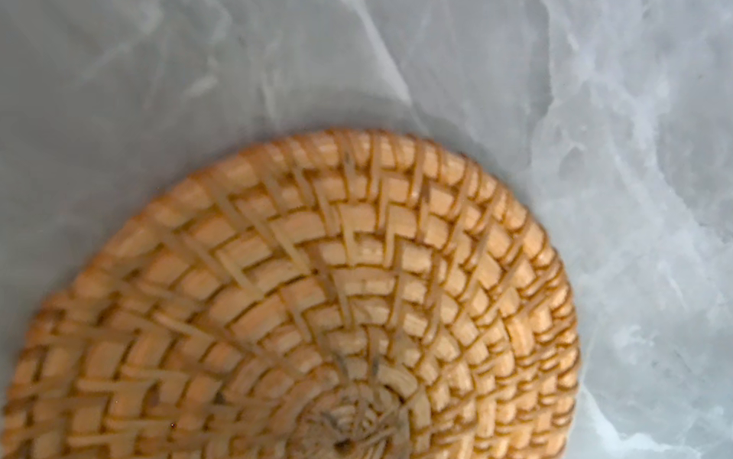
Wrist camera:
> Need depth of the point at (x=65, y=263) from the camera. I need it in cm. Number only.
7.5
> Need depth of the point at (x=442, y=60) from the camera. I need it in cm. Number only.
9.1
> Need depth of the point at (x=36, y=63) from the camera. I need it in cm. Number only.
7.0
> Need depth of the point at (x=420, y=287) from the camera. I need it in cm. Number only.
9.2
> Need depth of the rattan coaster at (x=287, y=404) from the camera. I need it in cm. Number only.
8.6
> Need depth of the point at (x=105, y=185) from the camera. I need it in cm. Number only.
7.5
